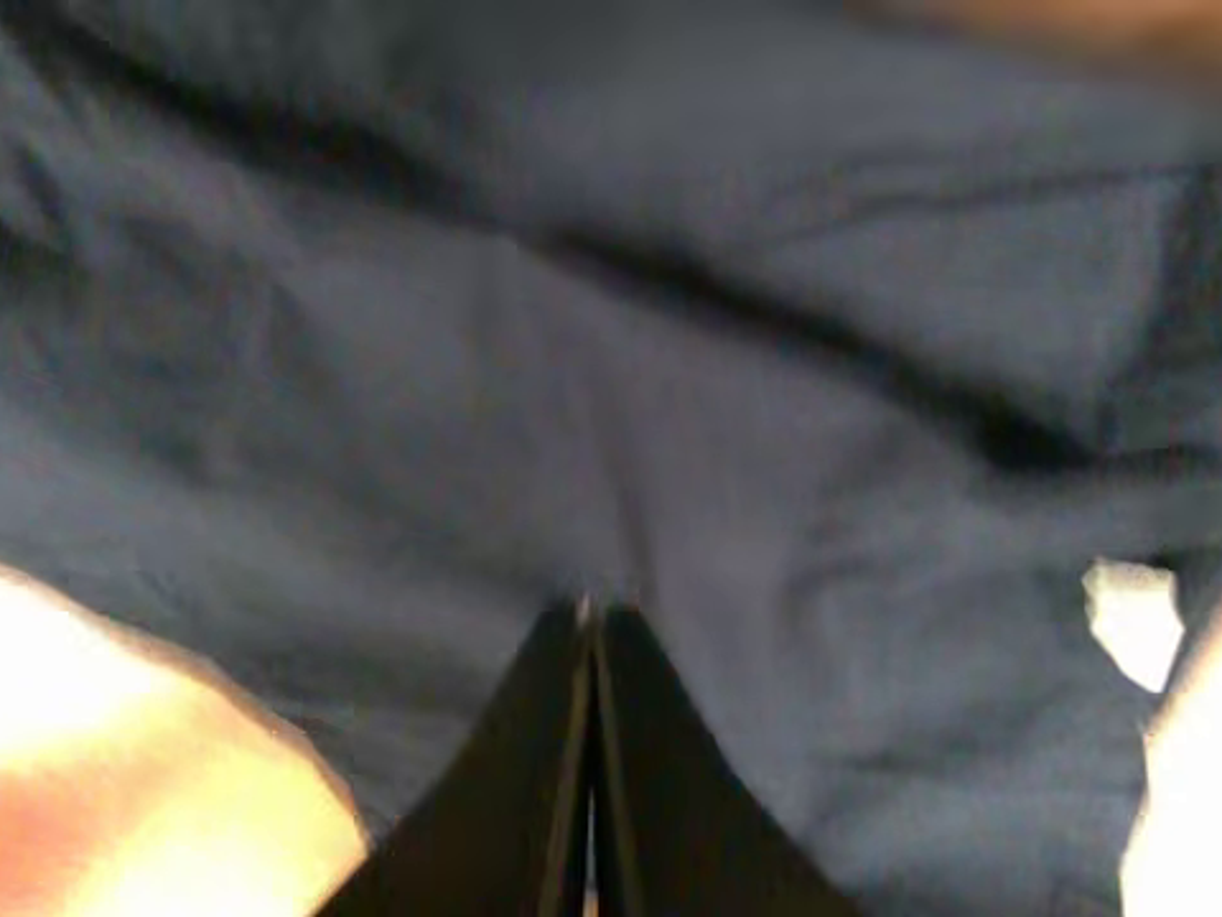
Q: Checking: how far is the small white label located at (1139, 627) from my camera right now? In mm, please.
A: 216 millimetres
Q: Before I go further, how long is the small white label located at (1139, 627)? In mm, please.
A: 35 millimetres
